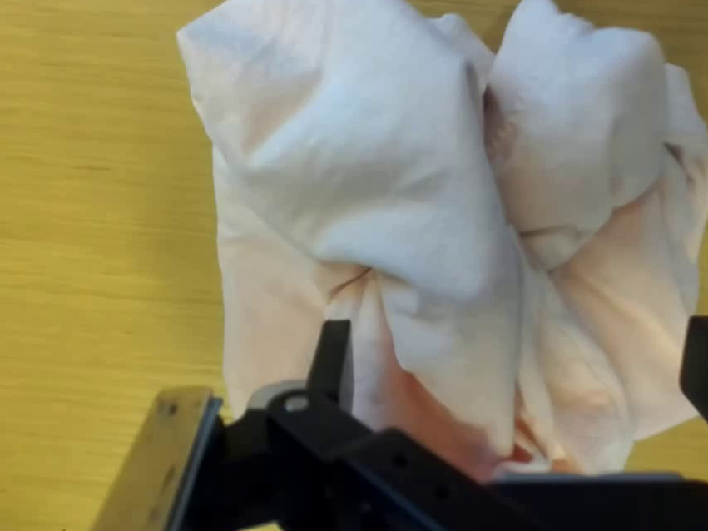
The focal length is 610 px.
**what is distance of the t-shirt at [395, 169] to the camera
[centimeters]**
15.2 centimeters

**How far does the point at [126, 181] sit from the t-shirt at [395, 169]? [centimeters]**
13.6 centimeters

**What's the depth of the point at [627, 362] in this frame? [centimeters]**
18.6 centimeters

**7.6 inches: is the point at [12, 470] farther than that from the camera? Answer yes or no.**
yes

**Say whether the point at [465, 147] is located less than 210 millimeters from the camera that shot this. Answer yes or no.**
yes

